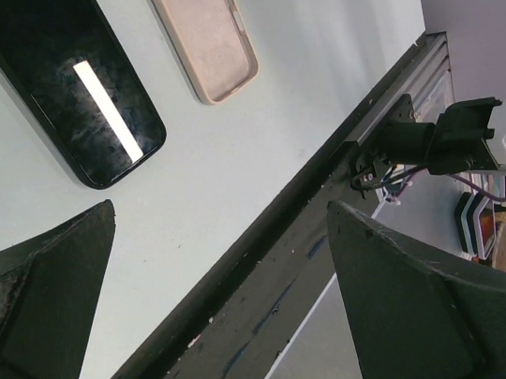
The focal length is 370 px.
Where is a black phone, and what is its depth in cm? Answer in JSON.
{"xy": [29, 5], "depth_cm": 22.0}
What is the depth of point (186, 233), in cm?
32.4
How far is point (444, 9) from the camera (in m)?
0.68
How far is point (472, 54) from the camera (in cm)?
69.7
